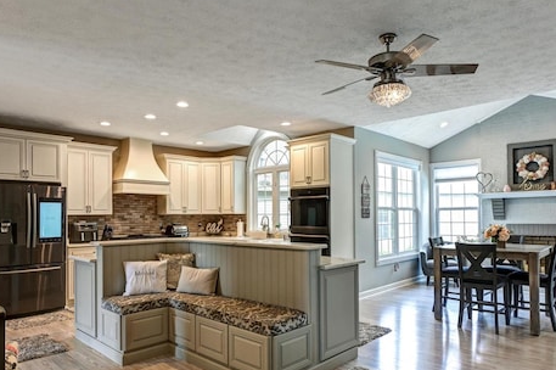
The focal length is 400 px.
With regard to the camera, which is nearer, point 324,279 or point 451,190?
point 324,279

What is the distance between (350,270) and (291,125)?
9.72ft

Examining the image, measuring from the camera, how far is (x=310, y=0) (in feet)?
8.21

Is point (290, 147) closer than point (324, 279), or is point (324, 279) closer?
point (324, 279)

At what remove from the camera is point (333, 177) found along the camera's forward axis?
5.92 m

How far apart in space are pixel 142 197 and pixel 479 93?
5786 mm

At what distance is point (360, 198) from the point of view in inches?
251

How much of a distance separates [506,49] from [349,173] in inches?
126

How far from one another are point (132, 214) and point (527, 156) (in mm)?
7191

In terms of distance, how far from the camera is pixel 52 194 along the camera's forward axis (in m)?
5.57

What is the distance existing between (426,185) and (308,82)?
5.09 m

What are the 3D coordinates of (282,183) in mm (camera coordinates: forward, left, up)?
(7438, -89, 24)

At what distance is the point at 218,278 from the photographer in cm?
409

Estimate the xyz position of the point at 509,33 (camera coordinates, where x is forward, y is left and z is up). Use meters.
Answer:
(2.97, -1.67, 1.09)

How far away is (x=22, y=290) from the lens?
5166 millimetres

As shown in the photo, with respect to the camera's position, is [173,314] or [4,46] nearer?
[4,46]

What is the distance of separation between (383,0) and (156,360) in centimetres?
351

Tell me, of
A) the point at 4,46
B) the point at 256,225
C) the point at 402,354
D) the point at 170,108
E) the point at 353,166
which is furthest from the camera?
the point at 256,225

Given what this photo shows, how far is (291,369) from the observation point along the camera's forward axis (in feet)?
10.1

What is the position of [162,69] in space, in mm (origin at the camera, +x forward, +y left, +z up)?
(3695, 1048, 1035)

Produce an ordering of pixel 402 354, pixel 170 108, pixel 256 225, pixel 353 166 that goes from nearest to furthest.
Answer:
pixel 402 354
pixel 170 108
pixel 353 166
pixel 256 225

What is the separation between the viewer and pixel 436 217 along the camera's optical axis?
8.26m

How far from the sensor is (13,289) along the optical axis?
5.09 meters
